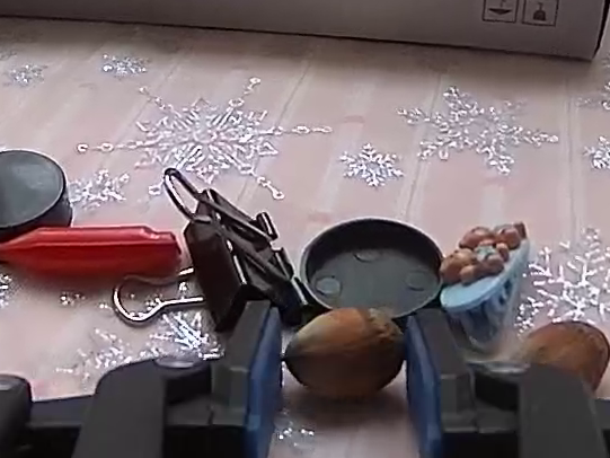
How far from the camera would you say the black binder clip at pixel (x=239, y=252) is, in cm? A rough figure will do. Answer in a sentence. The distance from the camera to the black binder clip at pixel (x=239, y=252) is 18 cm.
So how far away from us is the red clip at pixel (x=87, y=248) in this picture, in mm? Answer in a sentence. The range from the camera to the red clip at pixel (x=87, y=248) is 188 mm.
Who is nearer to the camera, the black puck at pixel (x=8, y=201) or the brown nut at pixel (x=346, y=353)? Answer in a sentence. Comparing the black puck at pixel (x=8, y=201) with the brown nut at pixel (x=346, y=353), the nearer to the camera is the brown nut.
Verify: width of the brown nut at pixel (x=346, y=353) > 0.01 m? Yes.
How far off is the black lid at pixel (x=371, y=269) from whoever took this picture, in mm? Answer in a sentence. From the viewpoint of this photo, the black lid at pixel (x=371, y=269) is 194 mm away.
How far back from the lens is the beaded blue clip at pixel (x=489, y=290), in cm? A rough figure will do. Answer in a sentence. From the viewpoint of this photo, the beaded blue clip at pixel (x=489, y=290) is 17 cm away.
